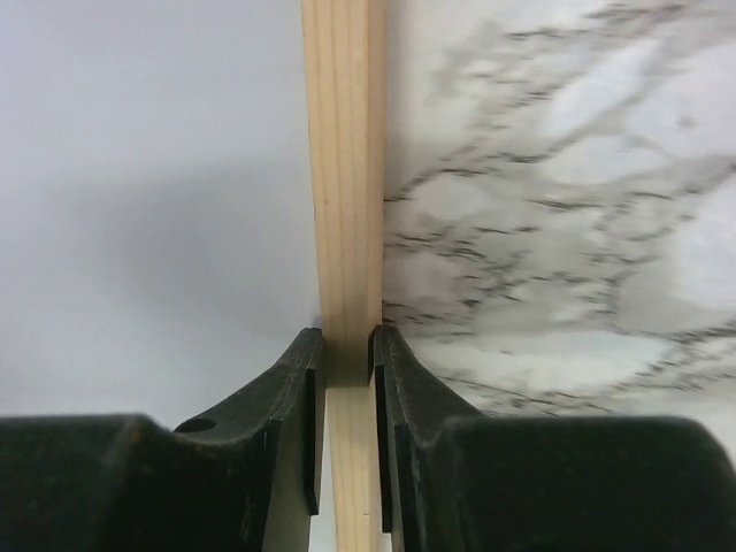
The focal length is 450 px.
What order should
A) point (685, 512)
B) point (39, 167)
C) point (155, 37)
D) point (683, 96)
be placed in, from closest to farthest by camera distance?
point (685, 512)
point (683, 96)
point (155, 37)
point (39, 167)

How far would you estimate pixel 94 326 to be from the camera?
186 mm

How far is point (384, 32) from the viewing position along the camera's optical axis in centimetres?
10.9

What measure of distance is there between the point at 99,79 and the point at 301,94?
64 mm

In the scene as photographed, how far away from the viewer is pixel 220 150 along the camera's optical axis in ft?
0.45

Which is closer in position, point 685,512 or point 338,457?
point 685,512

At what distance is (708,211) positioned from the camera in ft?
0.38

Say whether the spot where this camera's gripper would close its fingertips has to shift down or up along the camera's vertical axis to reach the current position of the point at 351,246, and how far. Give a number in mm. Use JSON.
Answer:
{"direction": "up", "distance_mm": 28}

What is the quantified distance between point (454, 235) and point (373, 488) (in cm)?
9.6

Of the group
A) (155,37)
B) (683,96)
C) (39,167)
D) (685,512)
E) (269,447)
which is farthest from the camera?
(39,167)

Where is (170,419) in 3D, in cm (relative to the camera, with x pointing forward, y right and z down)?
(20.4, -9.1, 6.4)

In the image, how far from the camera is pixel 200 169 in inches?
5.56

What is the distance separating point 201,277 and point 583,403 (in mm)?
139

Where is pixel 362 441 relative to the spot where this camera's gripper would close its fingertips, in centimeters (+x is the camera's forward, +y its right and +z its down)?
(0.5, 0.3, 3.6)

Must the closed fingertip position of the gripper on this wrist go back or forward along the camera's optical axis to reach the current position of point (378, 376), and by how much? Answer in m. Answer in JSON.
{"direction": "back", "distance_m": 0.038}

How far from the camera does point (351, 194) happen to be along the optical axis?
11.3 cm

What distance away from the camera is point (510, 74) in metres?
0.11

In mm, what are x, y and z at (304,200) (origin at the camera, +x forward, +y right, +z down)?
(139, -21, -24)

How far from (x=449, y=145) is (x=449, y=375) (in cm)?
7.9

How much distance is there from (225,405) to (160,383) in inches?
5.06

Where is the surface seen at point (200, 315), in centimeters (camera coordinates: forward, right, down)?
(17.0, -6.4, 1.4)

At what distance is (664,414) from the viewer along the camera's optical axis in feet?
0.49

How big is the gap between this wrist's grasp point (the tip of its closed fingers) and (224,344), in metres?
0.06

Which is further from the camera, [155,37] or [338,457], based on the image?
[338,457]

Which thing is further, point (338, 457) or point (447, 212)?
point (338, 457)

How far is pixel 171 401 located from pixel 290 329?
0.253 feet

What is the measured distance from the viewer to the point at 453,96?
0.12m
